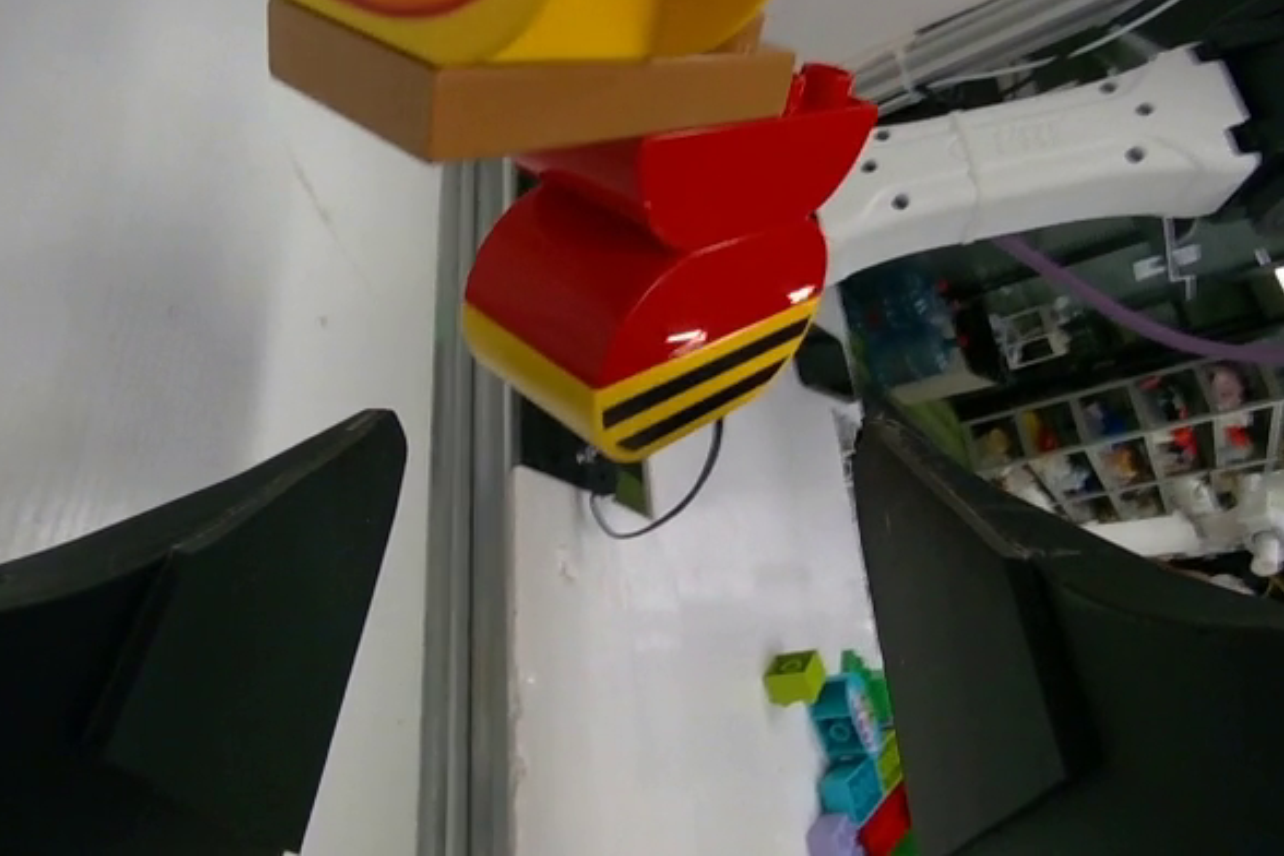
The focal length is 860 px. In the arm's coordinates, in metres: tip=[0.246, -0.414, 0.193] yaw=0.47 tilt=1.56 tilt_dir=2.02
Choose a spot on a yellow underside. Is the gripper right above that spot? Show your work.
Yellow underside: pixel (579, 407)
Where the gripper would land: (616, 435)
Gap right in the image ≈ -0.018 m
Gap up in the image ≈ -0.007 m, after correcting for the viewing angle (in raw pixels, the point is above the landing spot)
Image right, in the arm's axes = (cos(yaw), sin(yaw)) = (cos(0.47), sin(0.47)) = (0.892, 0.453)
Image up, in the arm's axes = (-sin(yaw), cos(yaw)) = (-0.453, 0.892)
Move = gap right * image right + gap up * image up = -0.018 * (0.892, 0.453) + (-0.007) * (-0.453, 0.892) = (-0.013, -0.014) m
New position = tip + move = (0.246, -0.414) + (-0.013, -0.014) = (0.233, -0.428) m
Length of the move = sqrt((-0.013)^2 + (-0.014)^2) = 0.019 m
Lined up (within 0.02 m)? 0.019 < 0.02, so yes
